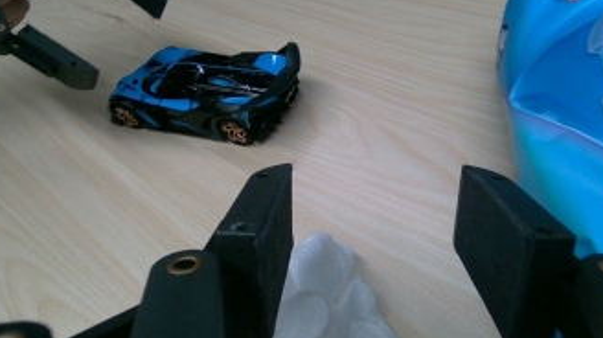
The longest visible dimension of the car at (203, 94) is 13.0 cm.
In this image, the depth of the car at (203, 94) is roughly 25.5 cm.
